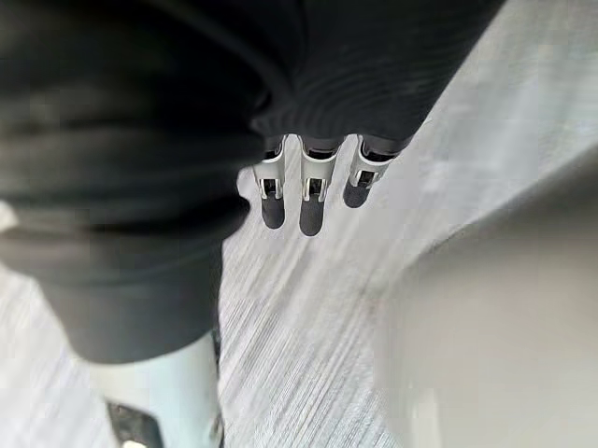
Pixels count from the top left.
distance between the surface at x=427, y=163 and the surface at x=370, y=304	0.311m
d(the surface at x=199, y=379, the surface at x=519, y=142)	0.650m
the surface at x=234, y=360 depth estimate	0.684m
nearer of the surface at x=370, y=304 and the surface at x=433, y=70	the surface at x=433, y=70
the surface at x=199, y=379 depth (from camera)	0.063m
